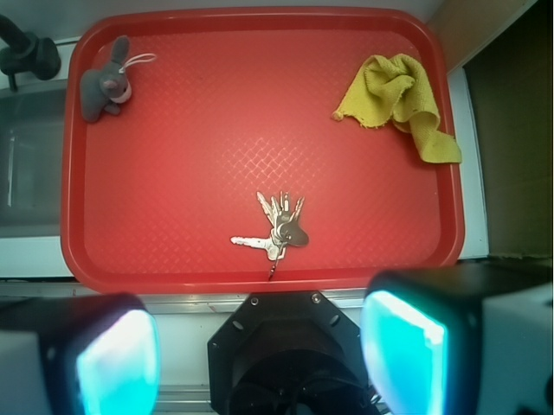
Tell me the distance from the viewpoint to the spot at <407, 123>. Give it in inches. A rough figure will do. Leave out the unit.
Answer:
11
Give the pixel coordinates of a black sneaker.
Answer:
not found
Find the keys and give the pixel.
Answer:
<277, 226>
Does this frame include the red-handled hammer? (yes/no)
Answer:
no
How far from the spot at <209, 59> is the spot at <330, 387> in inches? A rough figure will do. Leave out the unit.
Answer:
13
Find the depth of the tray near <243, 113>. Give it in inches. A rough figure will do. Leave out the unit.
Answer:
12
